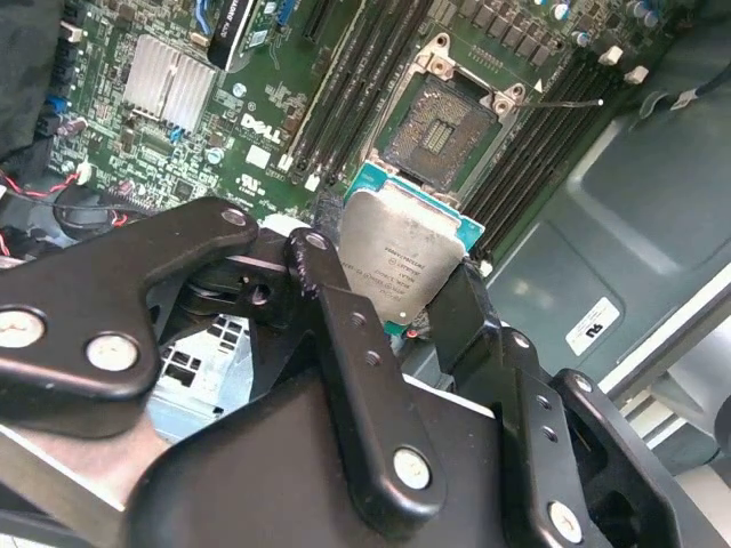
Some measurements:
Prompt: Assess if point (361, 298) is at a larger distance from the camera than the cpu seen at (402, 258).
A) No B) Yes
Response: A) No

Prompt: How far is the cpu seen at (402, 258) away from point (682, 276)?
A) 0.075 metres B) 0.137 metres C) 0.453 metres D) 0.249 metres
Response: B) 0.137 metres

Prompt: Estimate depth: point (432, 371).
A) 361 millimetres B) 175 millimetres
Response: A) 361 millimetres

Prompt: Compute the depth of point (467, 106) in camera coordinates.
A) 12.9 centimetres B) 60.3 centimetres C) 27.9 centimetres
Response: C) 27.9 centimetres

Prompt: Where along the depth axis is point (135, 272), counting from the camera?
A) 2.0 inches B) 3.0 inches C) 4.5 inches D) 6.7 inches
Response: B) 3.0 inches

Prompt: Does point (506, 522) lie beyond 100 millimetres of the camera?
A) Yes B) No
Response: B) No

